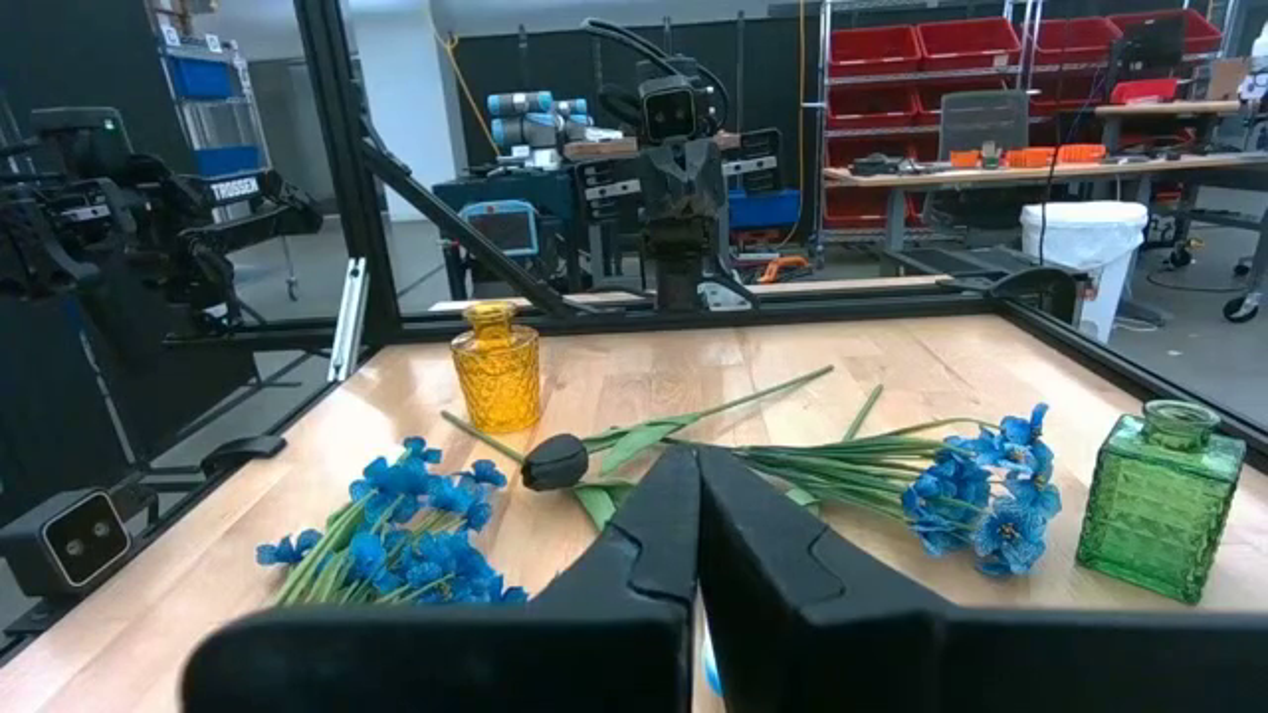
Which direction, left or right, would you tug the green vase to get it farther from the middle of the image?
Right
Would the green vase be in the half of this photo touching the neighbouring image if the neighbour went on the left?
No
